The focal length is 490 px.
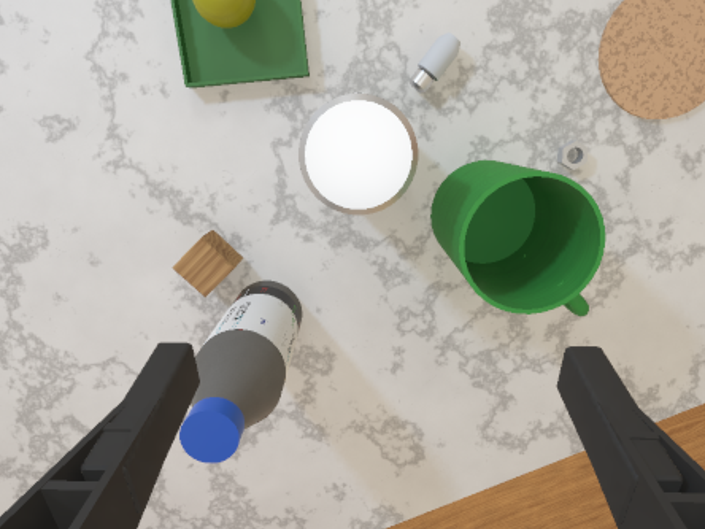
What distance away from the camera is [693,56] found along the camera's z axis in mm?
361

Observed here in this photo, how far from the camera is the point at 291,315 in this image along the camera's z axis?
1.233ft

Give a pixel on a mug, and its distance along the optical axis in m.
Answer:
(520, 235), 0.398 m

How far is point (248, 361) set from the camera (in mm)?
287

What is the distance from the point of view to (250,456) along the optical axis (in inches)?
17.97

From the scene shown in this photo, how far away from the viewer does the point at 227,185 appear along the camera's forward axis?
391 millimetres

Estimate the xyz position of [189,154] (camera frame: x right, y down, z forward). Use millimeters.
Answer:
(-128, -86, 385)

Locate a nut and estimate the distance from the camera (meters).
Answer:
[577, 161], 0.380 meters

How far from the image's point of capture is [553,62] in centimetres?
36.6

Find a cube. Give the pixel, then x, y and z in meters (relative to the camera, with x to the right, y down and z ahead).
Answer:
[207, 262], at (-0.110, -0.002, 0.373)

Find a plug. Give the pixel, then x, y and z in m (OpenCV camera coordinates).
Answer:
(435, 62), at (0.059, -0.145, 0.349)

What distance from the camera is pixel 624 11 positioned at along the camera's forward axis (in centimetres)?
35.3

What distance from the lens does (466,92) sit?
1.222ft

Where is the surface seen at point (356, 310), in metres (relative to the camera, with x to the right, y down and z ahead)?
(0.003, 0.038, 0.419)

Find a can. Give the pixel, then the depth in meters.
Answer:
(358, 154), 0.266 meters

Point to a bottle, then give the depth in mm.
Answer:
[242,370], 281 mm
